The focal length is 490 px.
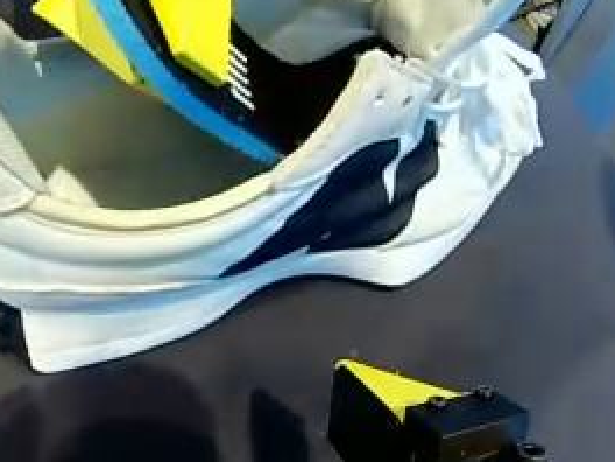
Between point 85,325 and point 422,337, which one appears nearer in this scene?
point 85,325

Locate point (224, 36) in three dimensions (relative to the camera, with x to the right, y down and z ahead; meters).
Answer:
(-0.016, -0.041, 0.098)

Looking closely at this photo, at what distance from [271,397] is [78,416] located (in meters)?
0.074

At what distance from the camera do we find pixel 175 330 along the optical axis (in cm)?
17.5

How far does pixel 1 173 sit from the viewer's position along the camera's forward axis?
9.6 centimetres

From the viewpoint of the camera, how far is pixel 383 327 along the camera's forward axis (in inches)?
8.52

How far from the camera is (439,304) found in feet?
0.759

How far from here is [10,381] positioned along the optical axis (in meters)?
0.155

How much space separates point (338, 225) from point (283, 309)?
5.8 cm

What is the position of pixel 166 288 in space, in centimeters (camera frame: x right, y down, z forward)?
(-4.0, 1.7, 13.8)

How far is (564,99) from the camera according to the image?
0.362 m

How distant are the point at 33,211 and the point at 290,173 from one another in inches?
2.49

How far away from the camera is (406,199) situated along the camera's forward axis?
0.183 metres

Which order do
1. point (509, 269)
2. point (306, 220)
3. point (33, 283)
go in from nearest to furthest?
point (33, 283) → point (306, 220) → point (509, 269)

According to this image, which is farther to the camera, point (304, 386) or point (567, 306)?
point (567, 306)

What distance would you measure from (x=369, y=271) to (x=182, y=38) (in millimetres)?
141

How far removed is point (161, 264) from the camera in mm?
126

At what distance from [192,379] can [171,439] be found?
25 mm

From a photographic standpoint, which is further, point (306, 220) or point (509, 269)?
point (509, 269)

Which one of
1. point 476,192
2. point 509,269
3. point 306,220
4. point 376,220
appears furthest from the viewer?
point 509,269

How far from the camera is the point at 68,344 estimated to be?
0.155 meters

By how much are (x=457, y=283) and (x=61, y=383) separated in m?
0.186

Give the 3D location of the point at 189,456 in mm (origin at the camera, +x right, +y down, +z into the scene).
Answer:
(-38, 84, 167)
